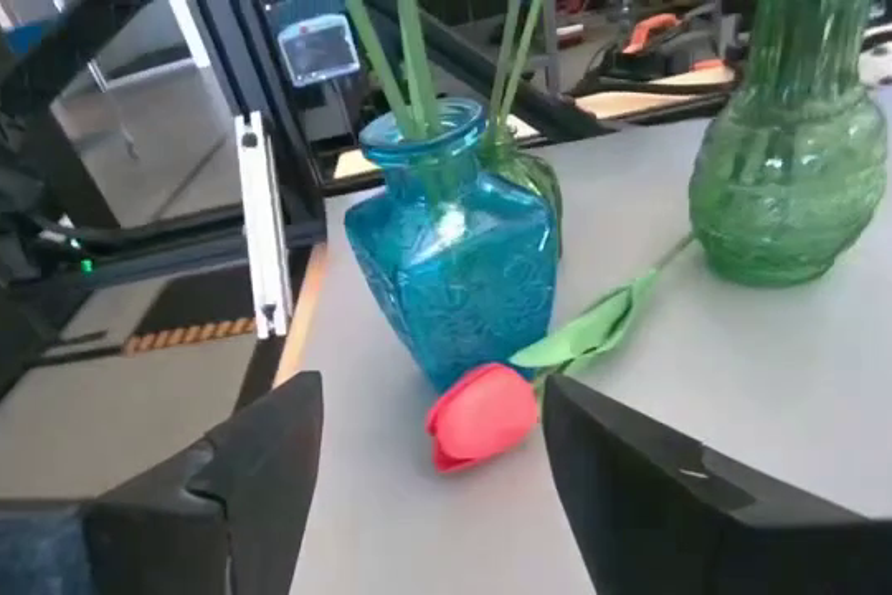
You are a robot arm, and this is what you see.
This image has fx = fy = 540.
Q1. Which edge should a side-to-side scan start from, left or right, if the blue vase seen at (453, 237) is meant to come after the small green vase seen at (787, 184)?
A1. Right

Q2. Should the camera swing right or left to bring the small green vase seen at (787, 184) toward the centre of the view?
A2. Right

